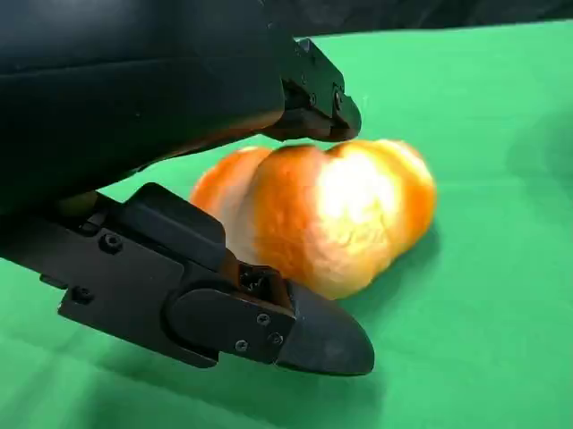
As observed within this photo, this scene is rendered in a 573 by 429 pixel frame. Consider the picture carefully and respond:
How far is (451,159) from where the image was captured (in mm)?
199

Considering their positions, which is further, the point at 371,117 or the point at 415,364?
the point at 371,117

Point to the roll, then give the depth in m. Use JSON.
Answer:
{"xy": [331, 215], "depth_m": 0.114}

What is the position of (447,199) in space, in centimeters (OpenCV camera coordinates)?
(7.6, -0.8, 17.2)

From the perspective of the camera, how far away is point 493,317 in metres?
0.119

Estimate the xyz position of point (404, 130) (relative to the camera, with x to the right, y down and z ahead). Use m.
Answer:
(0.075, -0.057, 0.236)

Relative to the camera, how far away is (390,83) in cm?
31.3

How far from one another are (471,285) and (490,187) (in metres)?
0.067

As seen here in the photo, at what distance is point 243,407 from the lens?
10.9 centimetres

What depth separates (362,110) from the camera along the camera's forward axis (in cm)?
27.5

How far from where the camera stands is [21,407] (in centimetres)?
12.2

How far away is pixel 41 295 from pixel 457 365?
0.181 m

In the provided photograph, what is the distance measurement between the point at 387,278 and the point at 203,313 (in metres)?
0.085

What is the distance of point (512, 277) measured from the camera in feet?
0.428

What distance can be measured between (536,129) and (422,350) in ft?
0.561

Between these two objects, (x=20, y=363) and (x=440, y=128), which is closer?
(x=20, y=363)

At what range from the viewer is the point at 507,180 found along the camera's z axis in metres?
0.176

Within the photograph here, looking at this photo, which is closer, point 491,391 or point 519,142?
point 491,391
